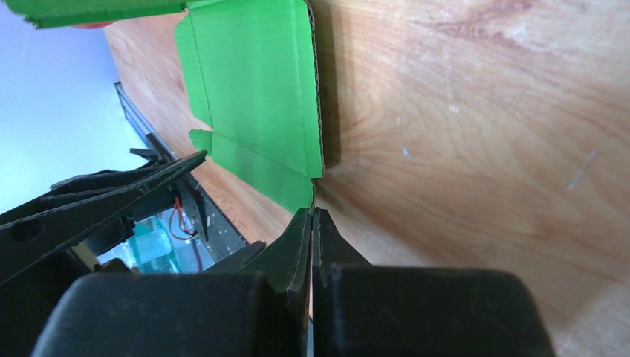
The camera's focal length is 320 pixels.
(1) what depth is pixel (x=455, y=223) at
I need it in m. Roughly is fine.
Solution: 0.10 metres
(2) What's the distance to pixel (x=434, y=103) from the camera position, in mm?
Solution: 90 millimetres
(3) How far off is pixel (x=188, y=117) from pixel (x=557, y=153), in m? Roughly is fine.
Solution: 0.29 metres
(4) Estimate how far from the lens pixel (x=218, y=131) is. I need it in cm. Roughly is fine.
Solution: 22 centimetres
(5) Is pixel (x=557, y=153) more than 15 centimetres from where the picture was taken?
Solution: No
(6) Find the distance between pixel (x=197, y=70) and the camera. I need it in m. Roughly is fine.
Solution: 0.21 metres
